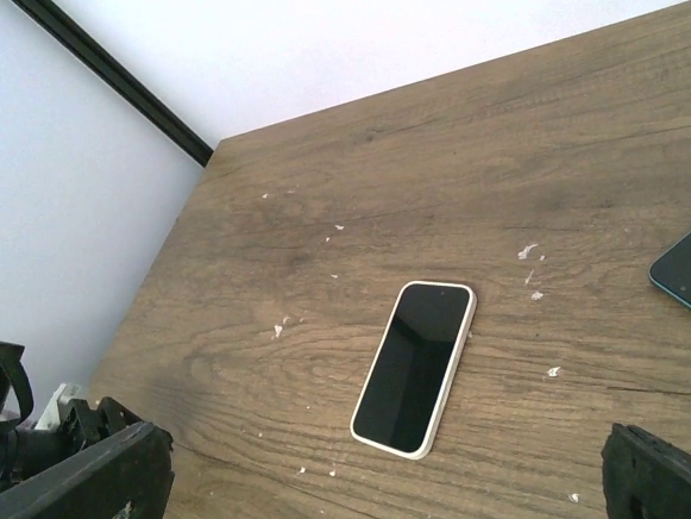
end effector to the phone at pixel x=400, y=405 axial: 230 mm
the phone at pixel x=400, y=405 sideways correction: Right: 13 mm
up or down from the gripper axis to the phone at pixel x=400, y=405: Down
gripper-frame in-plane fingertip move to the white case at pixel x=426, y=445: Right: 32 mm, down: 187 mm
